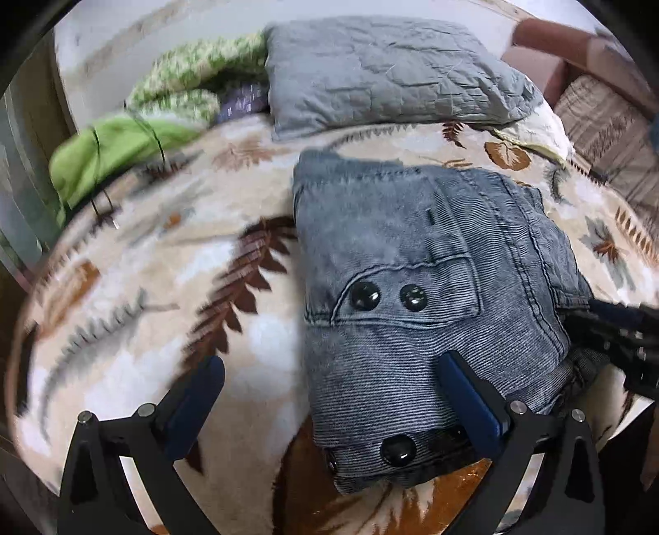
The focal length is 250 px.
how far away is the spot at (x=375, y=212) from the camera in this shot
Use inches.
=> Roughly 5.9 in from the viewpoint.
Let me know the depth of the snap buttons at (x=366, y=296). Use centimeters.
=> Around 11.8 cm.
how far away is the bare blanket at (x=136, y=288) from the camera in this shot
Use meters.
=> Roughly 0.197 m from the viewpoint.
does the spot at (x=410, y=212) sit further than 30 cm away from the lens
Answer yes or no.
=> No.
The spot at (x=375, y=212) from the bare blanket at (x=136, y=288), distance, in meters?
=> My estimate is 0.229 m.
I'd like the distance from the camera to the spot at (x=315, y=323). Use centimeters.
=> 12.6 cm.
